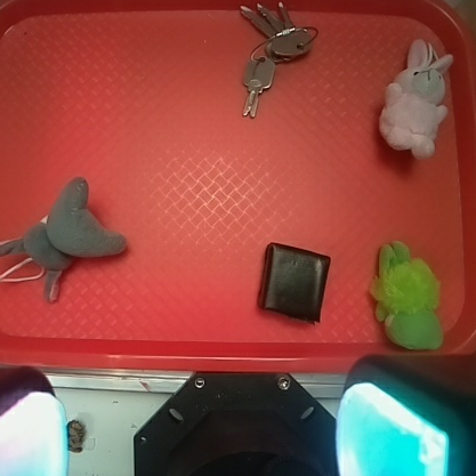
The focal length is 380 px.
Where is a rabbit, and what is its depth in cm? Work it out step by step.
Position in the image: (413, 113)
Opposite edges: (387, 88), (447, 108)
Size in the image = √((447 - 387)² + (108 - 88)²) = 63 px
True size ≈ 4.5 cm
Depth = focal length · true size / size in the image = 380 · 4.5 / 63 = 27.1 cm
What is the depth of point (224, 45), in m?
0.294
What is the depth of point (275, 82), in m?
0.290
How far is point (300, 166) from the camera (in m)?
0.284
